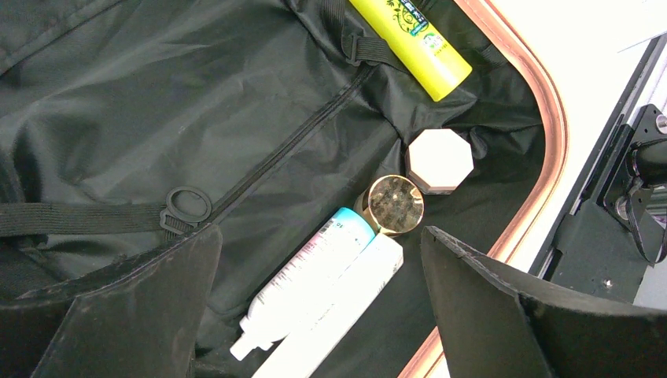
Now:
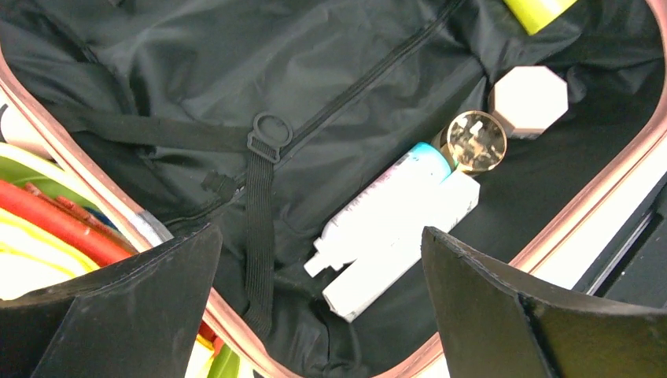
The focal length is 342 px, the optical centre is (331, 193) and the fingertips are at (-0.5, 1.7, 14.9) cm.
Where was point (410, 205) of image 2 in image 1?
[338, 273]
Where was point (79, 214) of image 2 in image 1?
out of view
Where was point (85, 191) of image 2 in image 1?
out of view
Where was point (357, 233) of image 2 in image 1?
[286, 307]
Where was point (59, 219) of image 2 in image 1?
out of view
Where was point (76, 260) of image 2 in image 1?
out of view
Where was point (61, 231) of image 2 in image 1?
out of view
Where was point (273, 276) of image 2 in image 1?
[195, 364]
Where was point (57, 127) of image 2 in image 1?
out of view
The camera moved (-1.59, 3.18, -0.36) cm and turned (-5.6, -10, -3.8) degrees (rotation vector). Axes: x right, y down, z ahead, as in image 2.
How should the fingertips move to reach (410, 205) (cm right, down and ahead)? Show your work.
Same point in image 1: (338, 273)
Lens distortion: small
Corrected for the turn = (338, 273) rotated by (5.6, 10, 3.8) degrees = (394, 242)
Parallax in y = 242 − 205 = 37 px
Pixels from centre = 242 − 193 = 49 px
Depth = (focal length × move down − pixels from centre × move ahead) ÷ parallax = (342 × 3.18 − 49 × (-0.36)) ÷ 37 = (1087.56 − (-17.64)) ÷ 37 = 1105.2 ÷ 37 = 29.9 cm
Right of the camera = (x − centre x) × depth ÷ focal length = (410 − 331) × 29.9 ÷ 342 = 6.9 cm
Down from the camera = (y − centre y) × depth ÷ focal length = (205 − 193) × 29.9 ÷ 342 = 1.0 cm
Offset = (right, down, depth) − fingertips = (6.9, 1.0, 29.9) − (-0.5, 1.7, 14.9) = (7.4, -0.7, 15.0) cm
Between the fingers? no
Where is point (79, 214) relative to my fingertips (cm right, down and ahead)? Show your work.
Same point in image 1: out of view, so can't triangulate
Depth ≈ 26.0 cm
Right of the camera ≈ -19.4 cm
Down from the camera ≈ 1.6 cm
Offset = (right, down, depth) − fingertips = (-19.4, 1.6, 26.0) − (-0.5, 1.7, 14.9) = (-18.9, -0.1, 11.1) cm
Between the fingers? no
